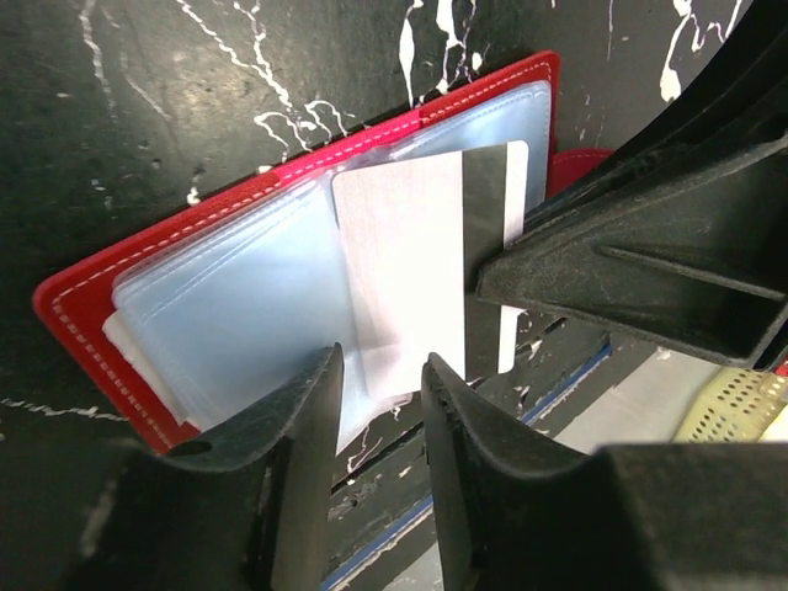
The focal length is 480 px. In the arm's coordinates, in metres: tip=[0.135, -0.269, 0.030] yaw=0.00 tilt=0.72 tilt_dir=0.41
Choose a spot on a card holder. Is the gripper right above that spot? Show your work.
Card holder: pixel (230, 308)
Spot straight below the gripper: (363, 346)
Gap right in the image ~ -0.039 m
Gap up in the image ~ 0.031 m
Image right, in the arm's axes = (cos(yaw), sin(yaw)) = (cos(0.00), sin(0.00)) = (1.000, 0.000)
Image up, in the arm's axes = (-sin(yaw), cos(yaw)) = (0.000, 1.000)
Move = gap right * image right + gap up * image up = -0.039 * (1.000, 0.000) + 0.031 * (0.000, 1.000) = (-0.039, 0.031) m
Target = tip + move = (0.135, -0.269) + (-0.039, 0.031) = (0.096, -0.238) m
Length of the move = sqrt((-0.039)**2 + 0.031**2) = 0.050 m
Lined up (within 0.02 m)? 0.050 >= 0.02, so no
